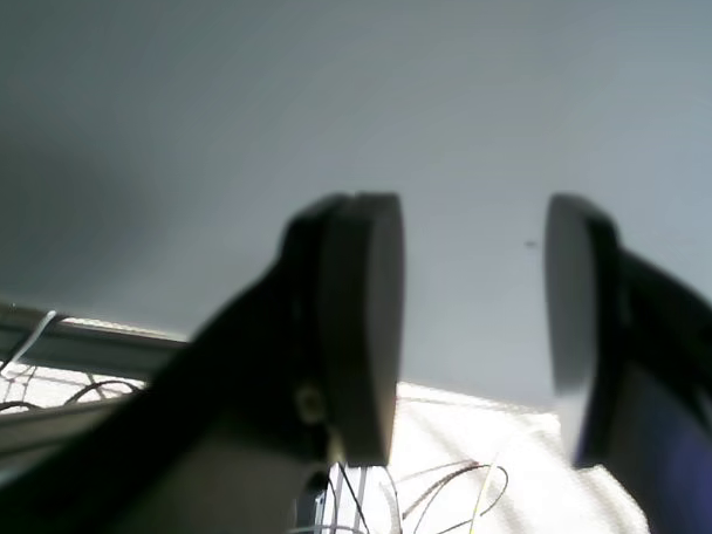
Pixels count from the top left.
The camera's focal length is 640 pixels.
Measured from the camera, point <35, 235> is 19.6 cm away.
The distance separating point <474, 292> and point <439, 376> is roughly 2.5 cm.
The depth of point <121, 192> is 19.2 cm.
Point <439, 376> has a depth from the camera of 17.1 cm.
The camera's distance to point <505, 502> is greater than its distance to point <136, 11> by 65.1 cm.
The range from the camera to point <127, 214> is 19.1 cm.
